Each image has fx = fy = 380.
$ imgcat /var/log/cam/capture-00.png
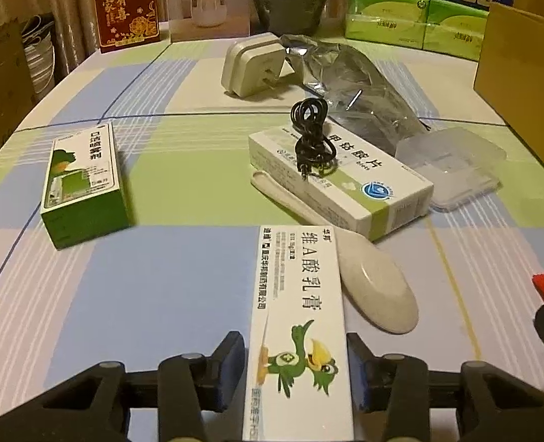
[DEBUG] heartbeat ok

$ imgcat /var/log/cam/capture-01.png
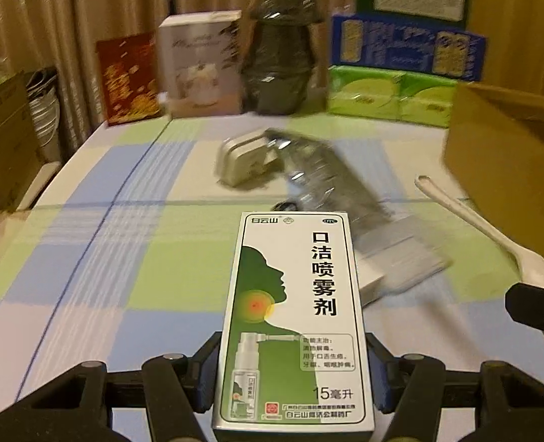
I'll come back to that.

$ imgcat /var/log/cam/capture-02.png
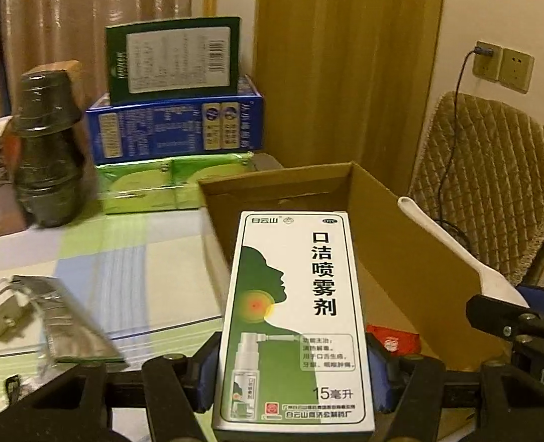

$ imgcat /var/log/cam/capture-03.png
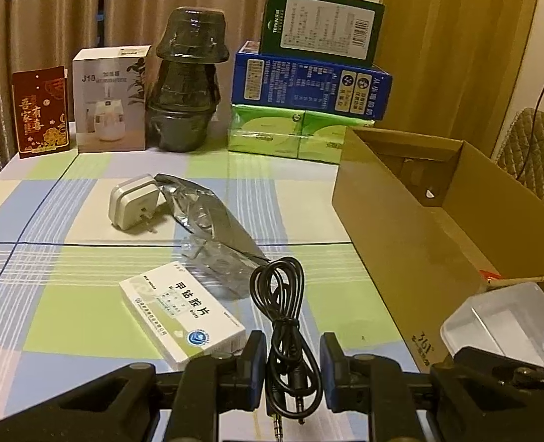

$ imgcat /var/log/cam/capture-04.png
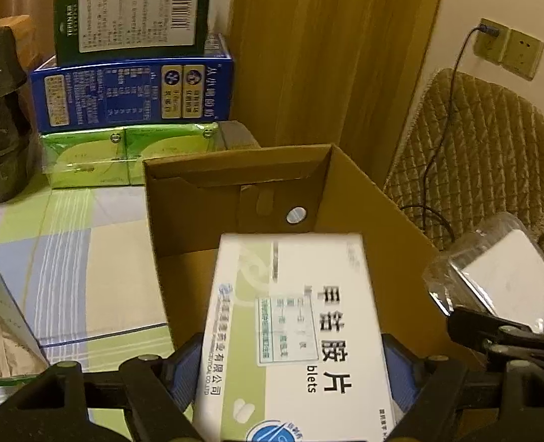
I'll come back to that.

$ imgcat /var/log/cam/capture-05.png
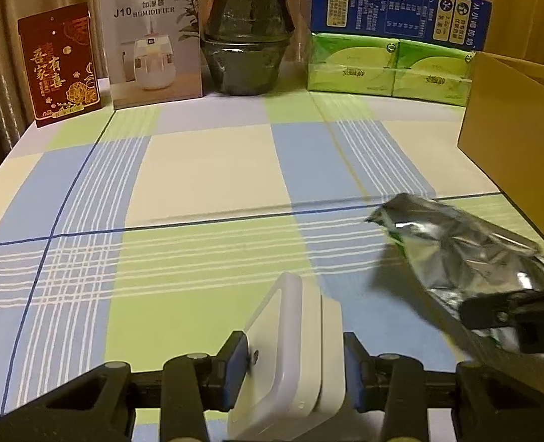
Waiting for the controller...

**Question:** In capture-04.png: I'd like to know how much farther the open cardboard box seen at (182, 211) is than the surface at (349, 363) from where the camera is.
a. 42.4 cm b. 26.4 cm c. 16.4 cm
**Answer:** b

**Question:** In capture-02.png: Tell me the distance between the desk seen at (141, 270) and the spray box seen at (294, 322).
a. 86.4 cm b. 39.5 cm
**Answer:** b

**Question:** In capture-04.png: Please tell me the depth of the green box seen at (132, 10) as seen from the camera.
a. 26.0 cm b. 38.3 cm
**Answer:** b

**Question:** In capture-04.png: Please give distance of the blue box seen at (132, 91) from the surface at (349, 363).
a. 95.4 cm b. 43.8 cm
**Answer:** b

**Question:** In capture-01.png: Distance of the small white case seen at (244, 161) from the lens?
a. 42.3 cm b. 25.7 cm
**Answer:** a

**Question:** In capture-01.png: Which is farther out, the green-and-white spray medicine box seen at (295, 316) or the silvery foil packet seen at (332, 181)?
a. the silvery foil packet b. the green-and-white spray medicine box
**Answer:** a

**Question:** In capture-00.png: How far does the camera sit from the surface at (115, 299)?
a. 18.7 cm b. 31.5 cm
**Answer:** a

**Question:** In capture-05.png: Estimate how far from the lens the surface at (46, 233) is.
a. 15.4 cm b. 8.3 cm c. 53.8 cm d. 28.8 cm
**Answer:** d

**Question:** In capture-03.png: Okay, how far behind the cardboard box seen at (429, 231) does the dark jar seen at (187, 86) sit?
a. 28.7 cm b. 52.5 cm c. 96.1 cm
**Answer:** a

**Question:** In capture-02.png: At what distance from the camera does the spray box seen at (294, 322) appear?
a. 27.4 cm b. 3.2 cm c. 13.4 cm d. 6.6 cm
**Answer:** c

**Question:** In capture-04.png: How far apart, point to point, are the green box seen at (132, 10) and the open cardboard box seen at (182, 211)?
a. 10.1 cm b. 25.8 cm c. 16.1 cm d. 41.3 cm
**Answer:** b

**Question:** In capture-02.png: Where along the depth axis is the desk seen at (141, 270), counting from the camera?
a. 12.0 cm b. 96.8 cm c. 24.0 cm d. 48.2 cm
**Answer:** d

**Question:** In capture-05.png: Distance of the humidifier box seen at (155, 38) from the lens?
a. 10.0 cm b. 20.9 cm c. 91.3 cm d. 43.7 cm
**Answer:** d

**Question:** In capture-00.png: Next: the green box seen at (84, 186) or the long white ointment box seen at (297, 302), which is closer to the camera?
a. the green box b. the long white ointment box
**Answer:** b

